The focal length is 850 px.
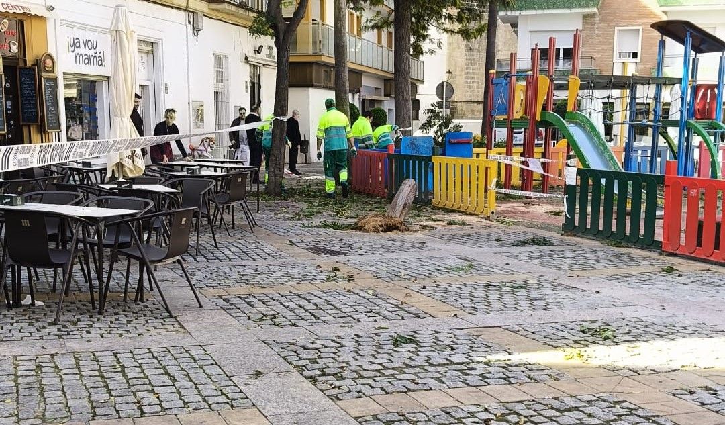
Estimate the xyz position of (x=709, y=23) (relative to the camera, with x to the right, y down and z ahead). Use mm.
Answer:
(16040, -8710, 39094)

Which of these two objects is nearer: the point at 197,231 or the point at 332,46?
the point at 197,231

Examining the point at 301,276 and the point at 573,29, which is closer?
the point at 301,276

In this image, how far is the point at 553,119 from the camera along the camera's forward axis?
15.4m

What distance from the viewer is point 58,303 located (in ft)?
21.0

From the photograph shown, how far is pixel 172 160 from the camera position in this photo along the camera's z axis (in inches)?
683

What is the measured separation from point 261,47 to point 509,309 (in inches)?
763

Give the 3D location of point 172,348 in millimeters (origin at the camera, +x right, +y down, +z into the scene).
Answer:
(-1270, 910, 5652)

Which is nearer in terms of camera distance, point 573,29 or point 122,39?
point 122,39

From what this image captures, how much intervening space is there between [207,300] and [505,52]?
1991 inches

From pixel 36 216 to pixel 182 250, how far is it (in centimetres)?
118

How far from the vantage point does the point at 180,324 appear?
6328 millimetres

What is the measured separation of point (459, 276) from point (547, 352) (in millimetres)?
2740

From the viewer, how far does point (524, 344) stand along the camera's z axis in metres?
5.96

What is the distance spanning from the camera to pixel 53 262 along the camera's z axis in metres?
6.45

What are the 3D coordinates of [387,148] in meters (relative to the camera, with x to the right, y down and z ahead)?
(0.49, -1.23, 16.33)

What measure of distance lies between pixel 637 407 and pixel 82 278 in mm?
5253

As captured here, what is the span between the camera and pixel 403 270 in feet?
28.9

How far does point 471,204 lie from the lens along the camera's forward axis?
1366cm

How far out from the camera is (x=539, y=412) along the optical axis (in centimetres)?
459

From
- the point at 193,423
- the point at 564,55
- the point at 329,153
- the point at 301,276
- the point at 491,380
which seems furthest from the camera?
the point at 564,55

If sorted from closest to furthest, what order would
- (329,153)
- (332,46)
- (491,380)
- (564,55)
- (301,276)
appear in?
(491,380) → (301,276) → (329,153) → (332,46) → (564,55)

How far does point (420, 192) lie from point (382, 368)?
9.79 meters
